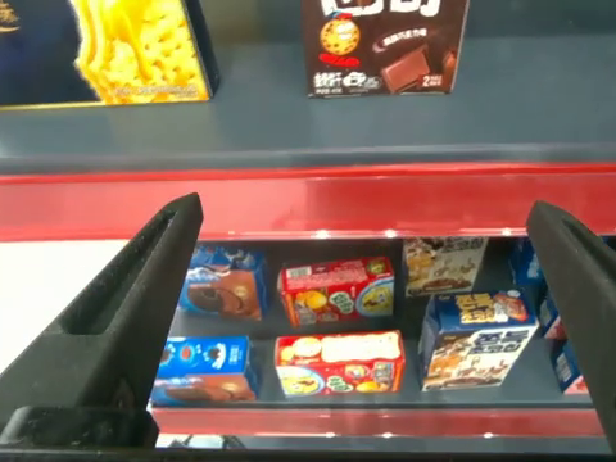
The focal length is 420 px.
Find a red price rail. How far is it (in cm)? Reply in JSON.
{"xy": [331, 205], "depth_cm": 23.7}
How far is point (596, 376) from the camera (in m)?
0.09
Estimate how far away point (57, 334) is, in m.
0.08
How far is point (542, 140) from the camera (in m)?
0.24
